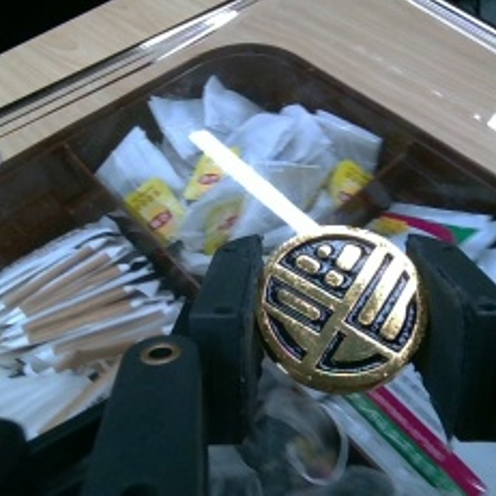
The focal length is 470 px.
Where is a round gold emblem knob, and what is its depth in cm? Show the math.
Location: (340, 314)
Endpoints: (341, 228), (341, 391)
Size in pixels = 391 − 228 = 163 px
True size ≈ 3.1 cm
Depth = focal length × true size ÷ size in pixels = 470 × 3.1 ÷ 163 = 8.9 cm
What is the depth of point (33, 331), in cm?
19.0
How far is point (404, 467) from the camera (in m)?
0.155
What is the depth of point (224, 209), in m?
0.217
